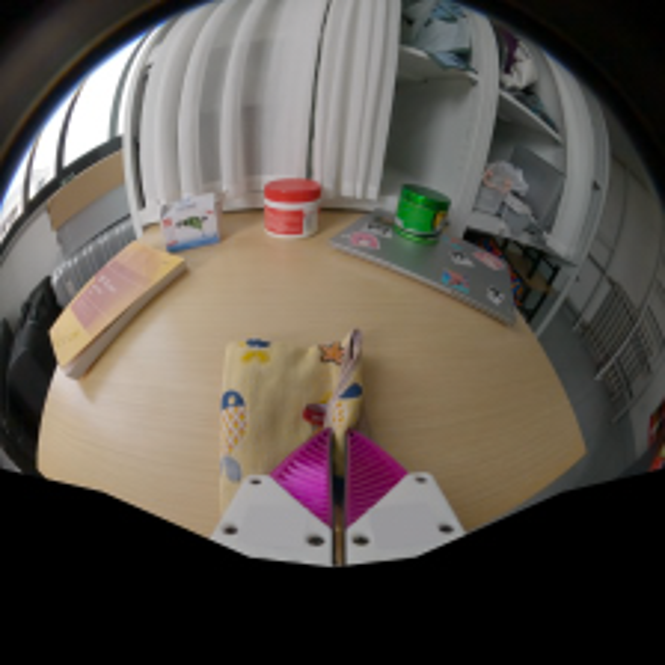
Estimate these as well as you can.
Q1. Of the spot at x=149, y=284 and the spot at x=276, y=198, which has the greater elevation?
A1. spot at x=276, y=198

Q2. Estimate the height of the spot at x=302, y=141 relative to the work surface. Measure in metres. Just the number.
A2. 0.158

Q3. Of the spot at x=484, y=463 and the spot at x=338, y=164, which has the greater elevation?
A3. spot at x=338, y=164

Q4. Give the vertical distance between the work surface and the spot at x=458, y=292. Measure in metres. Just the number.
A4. 0.015

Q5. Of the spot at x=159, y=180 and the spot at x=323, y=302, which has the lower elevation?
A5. spot at x=323, y=302

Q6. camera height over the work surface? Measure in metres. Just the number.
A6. 0.202

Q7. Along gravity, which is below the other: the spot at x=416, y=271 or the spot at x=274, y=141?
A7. spot at x=416, y=271

